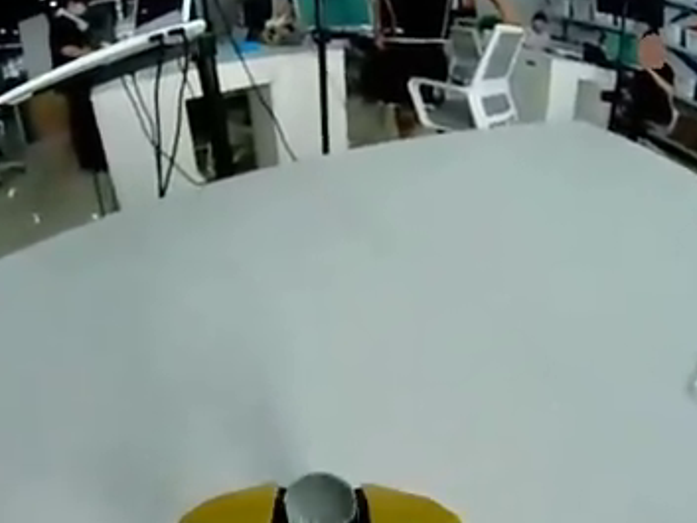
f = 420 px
Does the round metal cap at pixel column 320, row 516 appear deeper in the image than the point at column 553, row 338?
no
I want the depth gap: how far behind the point at column 626, row 182 is the point at column 68, row 166?
Compared with the point at column 626, row 182, the point at column 68, row 166 is farther from the lens by 236.3 cm.
closest to cam between the point at column 619, row 504 and the point at column 620, row 271?
Comparing the point at column 619, row 504 and the point at column 620, row 271, the smaller distance from the camera belongs to the point at column 619, row 504.
depth of the point at column 577, row 498
From where the picture was taken, the point at column 577, row 498 is about 14.6 cm away.
What's the range from the camera to the point at column 202, row 439?
The distance from the camera to the point at column 202, row 439 is 17.5 cm.
What is the true 3D distance from the point at column 626, row 182 to the round metal cap at pixel column 320, row 516?
The direct distance between the point at column 626, row 182 and the round metal cap at pixel column 320, row 516 works out to 57.2 cm.
How far do you reckon the point at column 577, row 498 is from the point at column 619, row 504?
The distance of the point at column 577, row 498 from the point at column 619, row 504 is about 2.4 cm.
